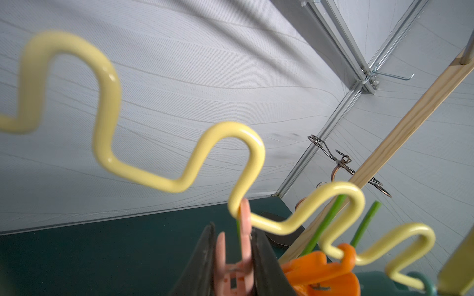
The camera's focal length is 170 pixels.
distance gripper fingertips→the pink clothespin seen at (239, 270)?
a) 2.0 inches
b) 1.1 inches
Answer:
b)
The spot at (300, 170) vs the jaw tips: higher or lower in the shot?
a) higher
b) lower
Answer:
a)
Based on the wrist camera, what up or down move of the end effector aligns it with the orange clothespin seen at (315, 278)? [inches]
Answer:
0.5 inches down
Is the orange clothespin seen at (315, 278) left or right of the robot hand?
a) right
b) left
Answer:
a)
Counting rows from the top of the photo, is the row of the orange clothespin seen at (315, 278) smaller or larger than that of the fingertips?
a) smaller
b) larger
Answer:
b)
